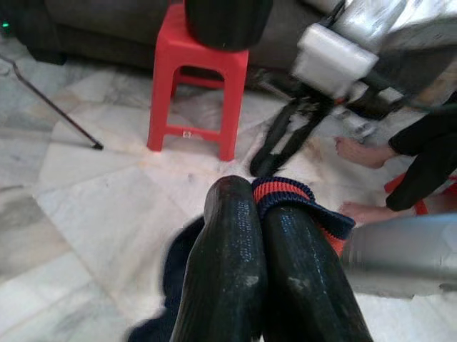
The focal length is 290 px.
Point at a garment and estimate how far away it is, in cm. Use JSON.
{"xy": [429, 139], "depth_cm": 86.9}
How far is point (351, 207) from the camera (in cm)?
109.0
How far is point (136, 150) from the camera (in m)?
1.06
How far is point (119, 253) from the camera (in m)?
0.84
